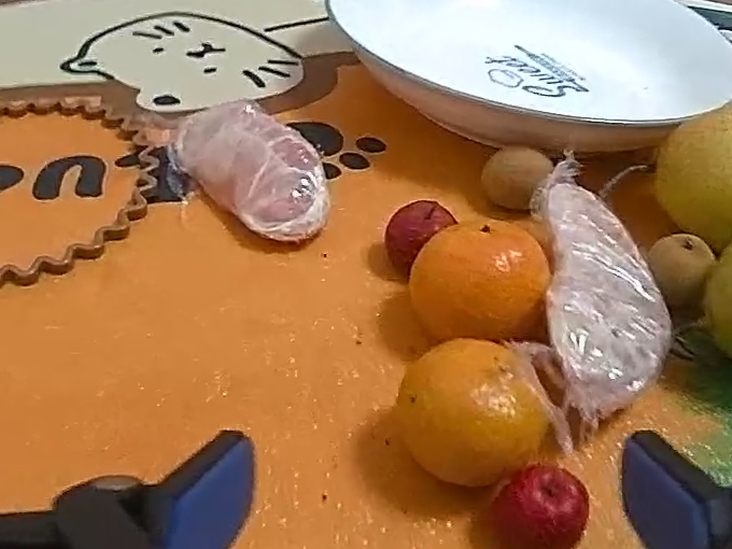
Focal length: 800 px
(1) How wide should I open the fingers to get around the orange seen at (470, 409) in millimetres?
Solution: 37 mm
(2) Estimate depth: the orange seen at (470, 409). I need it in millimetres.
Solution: 201 mm
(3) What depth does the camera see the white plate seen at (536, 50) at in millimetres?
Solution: 433 mm
